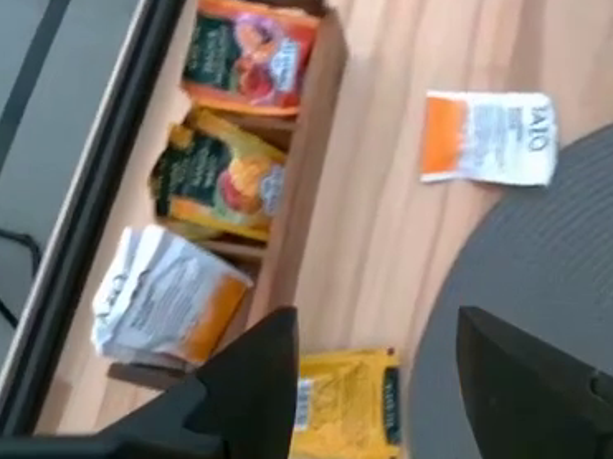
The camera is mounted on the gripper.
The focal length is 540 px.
Q1. Work out how far the yellow sachet at (347,406) is from the camera's viewpoint. Report lengths in millimeters. Just the number.
A1. 303

Q2. Work out how far the spot at (161,321) is from the camera's viewpoint. Report lengths in millimeters. Just the number.
A2. 291

Q3. Work out how far the spot at (441,23) is from the camera's viewpoint. Report lengths in millimeters. Just the number.
A3. 360

Q4. Work out how far the spot at (121,210) is from the camera's viewpoint. Report lengths in millimeters. Just the number.
A4. 383

Q5. Work out how far the spot at (202,286) is from the camera's viewpoint. Report lengths in millimeters. Just the number.
A5. 307

